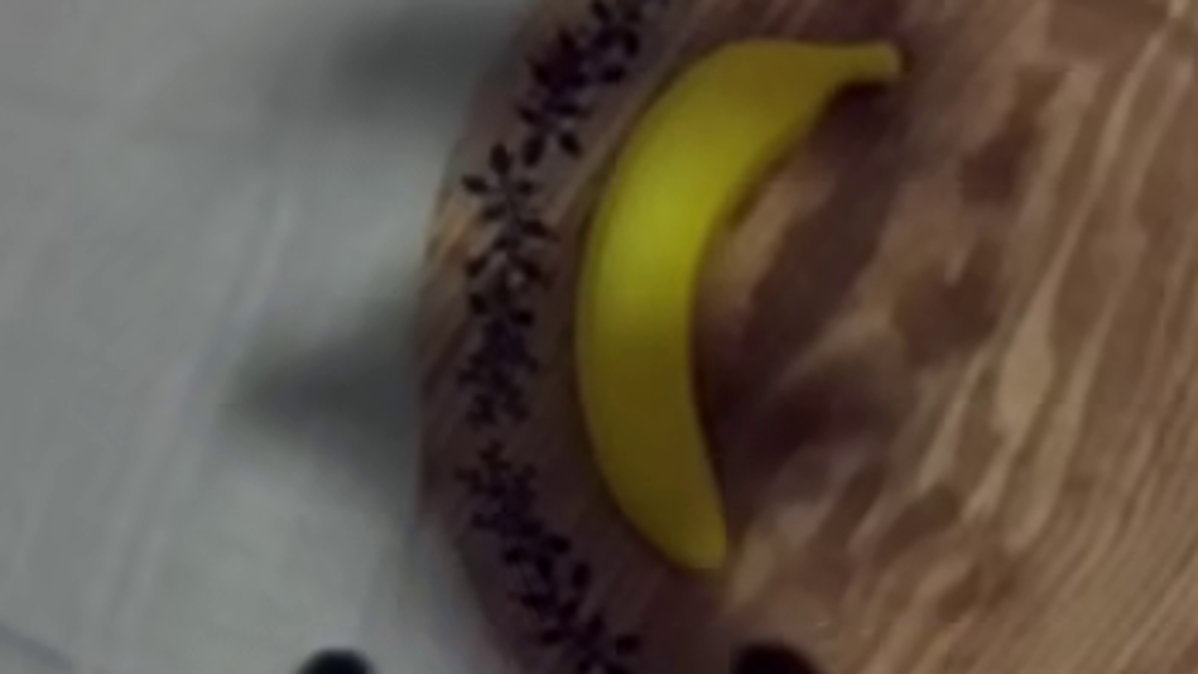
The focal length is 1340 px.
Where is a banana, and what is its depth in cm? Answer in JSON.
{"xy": [655, 299], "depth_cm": 33.3}
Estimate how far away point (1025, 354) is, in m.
0.352
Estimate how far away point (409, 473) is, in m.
0.382
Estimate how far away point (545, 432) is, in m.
0.367
